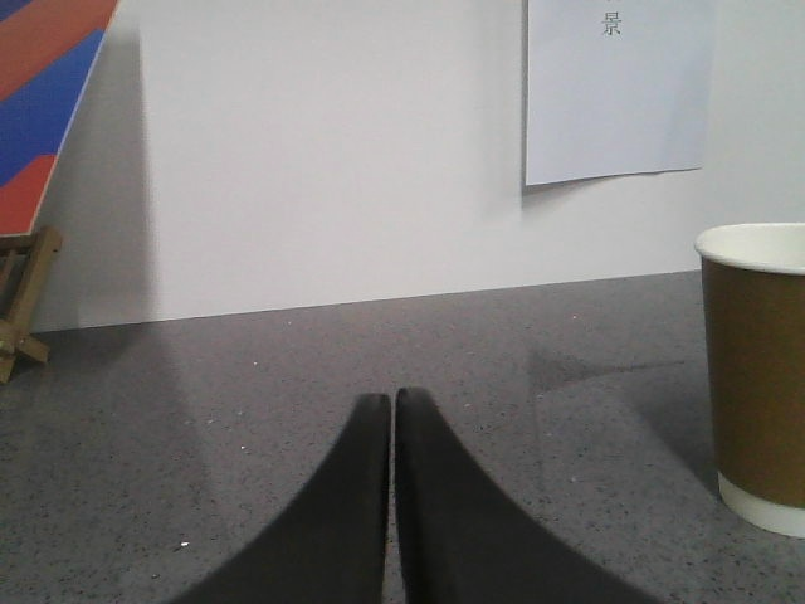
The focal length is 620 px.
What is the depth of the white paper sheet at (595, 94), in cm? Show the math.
Physical size ~ 18.5 cm
Endpoints: (522, 94), (707, 94)
Apparent size = 707 - 522 = 185 px
Distance from the camera = focal length * physical size / apparent size = 620 * 18.5 / 185 = 62.0 cm
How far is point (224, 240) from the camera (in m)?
0.670
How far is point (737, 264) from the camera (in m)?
0.266
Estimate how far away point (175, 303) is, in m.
0.688
